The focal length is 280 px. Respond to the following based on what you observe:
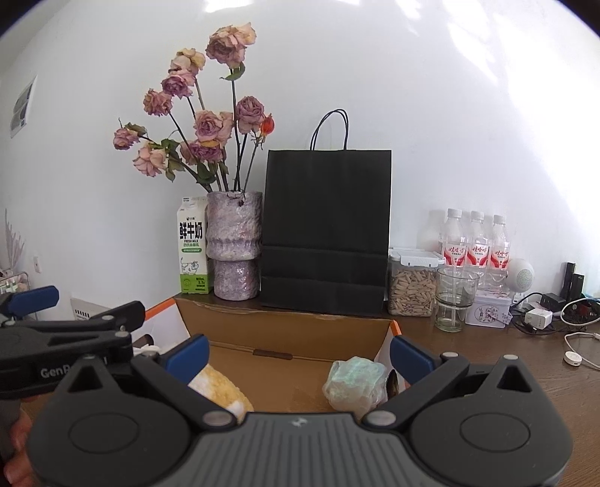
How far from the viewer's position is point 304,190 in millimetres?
542

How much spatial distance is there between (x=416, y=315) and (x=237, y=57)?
1.940 ft

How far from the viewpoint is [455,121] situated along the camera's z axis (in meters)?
0.521

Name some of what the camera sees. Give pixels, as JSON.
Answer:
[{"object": "dark wooden table", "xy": [487, 359]}]

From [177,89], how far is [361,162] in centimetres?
38.0

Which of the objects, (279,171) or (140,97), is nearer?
(279,171)

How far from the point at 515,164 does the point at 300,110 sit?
55.7cm

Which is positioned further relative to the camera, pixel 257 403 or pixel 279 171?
pixel 279 171

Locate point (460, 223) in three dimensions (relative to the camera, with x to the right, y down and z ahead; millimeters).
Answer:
(359, -107, 548)

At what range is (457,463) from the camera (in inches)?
1.46

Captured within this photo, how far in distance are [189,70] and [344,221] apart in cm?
45.0

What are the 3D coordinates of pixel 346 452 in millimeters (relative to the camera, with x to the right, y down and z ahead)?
(9, 35, 45)

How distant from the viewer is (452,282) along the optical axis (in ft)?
1.605

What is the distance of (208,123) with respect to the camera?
1.422 ft

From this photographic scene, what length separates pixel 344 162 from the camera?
512 mm

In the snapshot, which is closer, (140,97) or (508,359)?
(508,359)

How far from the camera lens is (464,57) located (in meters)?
0.464

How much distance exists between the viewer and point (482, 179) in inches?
21.14
